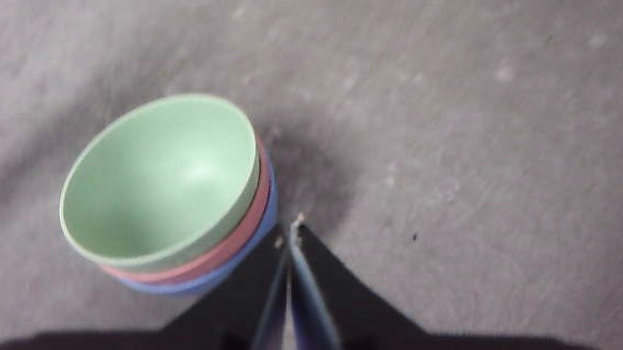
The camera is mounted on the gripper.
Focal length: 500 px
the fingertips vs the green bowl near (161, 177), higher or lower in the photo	Lower.
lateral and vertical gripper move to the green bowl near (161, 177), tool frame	Left by 114 mm, down by 122 mm.
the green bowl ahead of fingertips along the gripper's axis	290 mm.
